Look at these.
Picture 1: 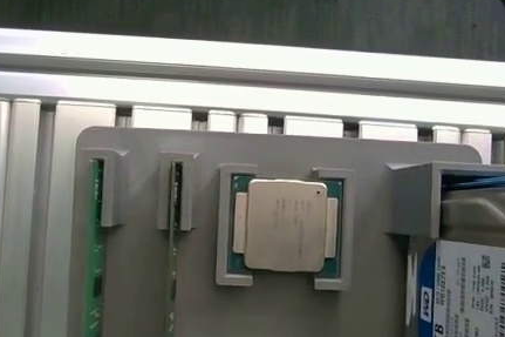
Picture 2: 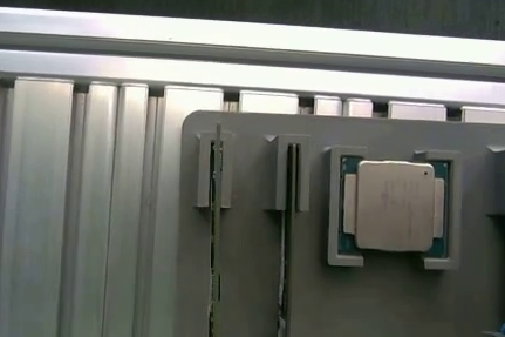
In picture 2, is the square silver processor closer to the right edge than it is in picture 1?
Yes.
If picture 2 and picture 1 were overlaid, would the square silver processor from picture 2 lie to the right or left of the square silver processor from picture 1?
Right.
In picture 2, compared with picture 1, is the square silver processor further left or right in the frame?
Right.
